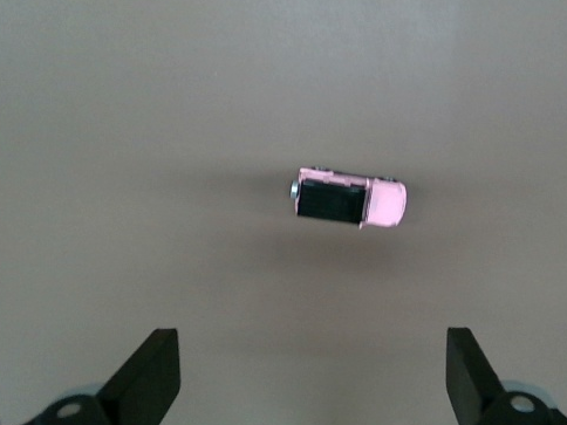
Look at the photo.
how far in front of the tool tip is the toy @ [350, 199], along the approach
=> ~13.0 inches.
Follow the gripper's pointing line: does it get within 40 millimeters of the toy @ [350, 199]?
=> Yep.
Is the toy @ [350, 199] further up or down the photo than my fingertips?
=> Up.
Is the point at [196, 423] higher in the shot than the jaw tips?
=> Nope.
